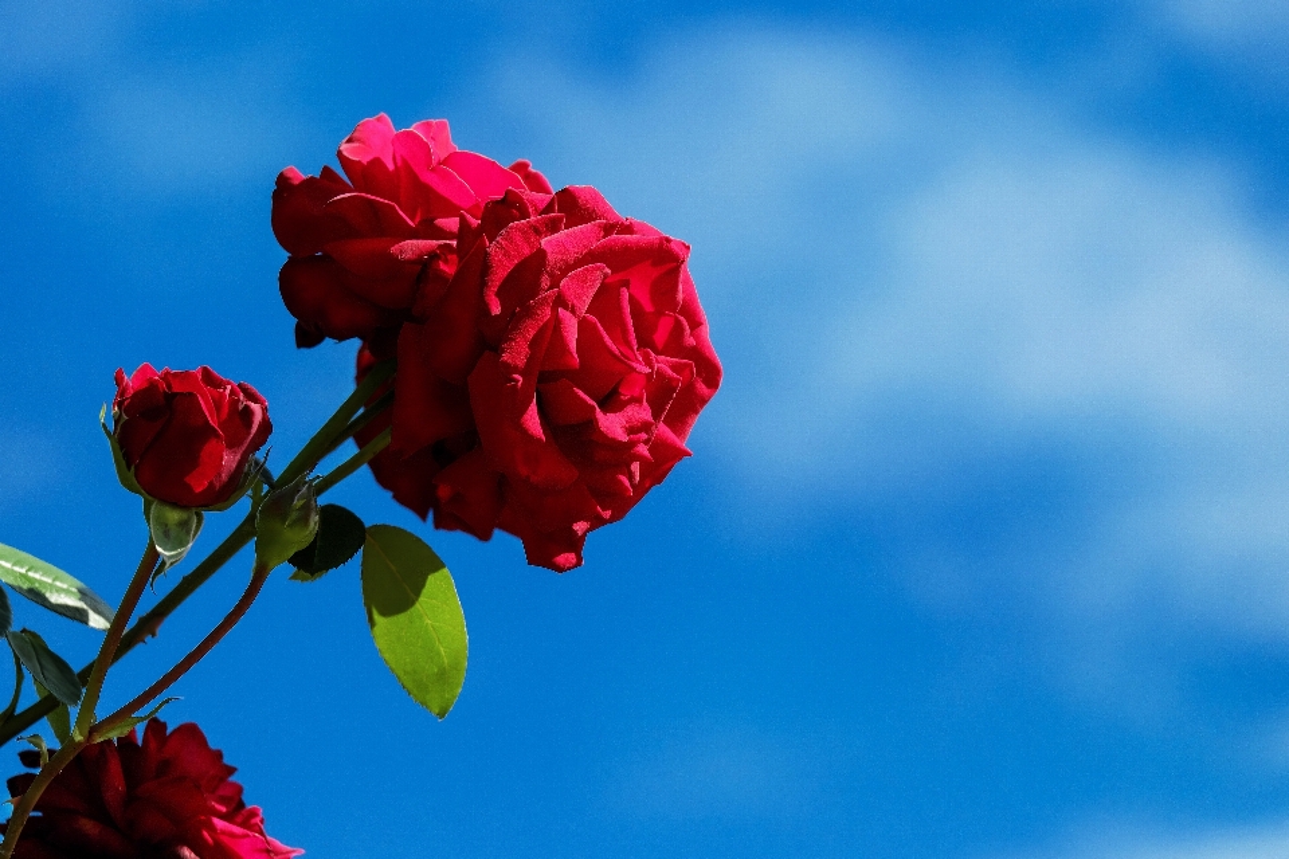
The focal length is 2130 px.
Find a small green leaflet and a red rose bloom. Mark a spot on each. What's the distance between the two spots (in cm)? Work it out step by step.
Small green leaflet: pixel (415, 616), depth ~ 47.5 cm
Red rose bloom: pixel (548, 373), depth ~ 42.9 cm
Gap in the image plane ~ 6.2 cm
Depth gap = 47.5 - 42.9 = 4.6 cm
Distance = sqrt(gap in the image plane**2 + depth gap**2) = sqrt(6.2**2 + 4.6**2) = 7.7 cm
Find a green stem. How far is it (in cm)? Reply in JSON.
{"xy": [114, 639], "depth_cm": 42.6}
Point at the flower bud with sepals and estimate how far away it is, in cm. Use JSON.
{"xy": [286, 522], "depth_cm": 41.7}
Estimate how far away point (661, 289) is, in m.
0.444
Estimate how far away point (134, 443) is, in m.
0.427
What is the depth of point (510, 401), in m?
0.414
